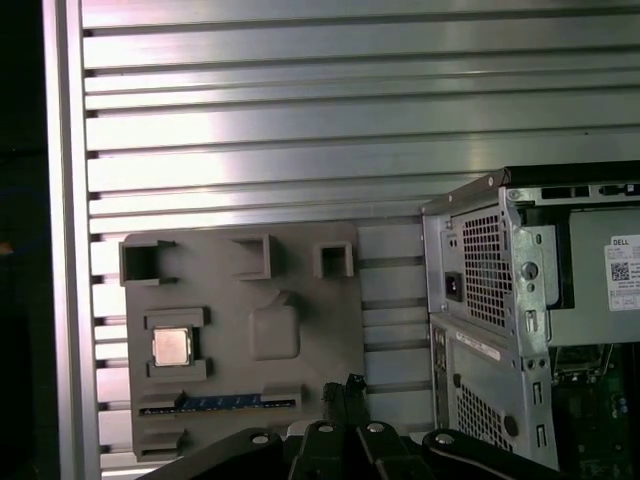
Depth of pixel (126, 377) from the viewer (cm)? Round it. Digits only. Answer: 37
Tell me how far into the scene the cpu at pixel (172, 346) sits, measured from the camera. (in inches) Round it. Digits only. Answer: 14
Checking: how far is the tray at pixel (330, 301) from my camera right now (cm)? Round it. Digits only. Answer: 37
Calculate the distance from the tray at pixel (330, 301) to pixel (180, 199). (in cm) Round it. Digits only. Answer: 17
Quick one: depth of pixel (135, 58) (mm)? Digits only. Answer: 384
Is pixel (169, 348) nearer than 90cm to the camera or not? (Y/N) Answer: Y
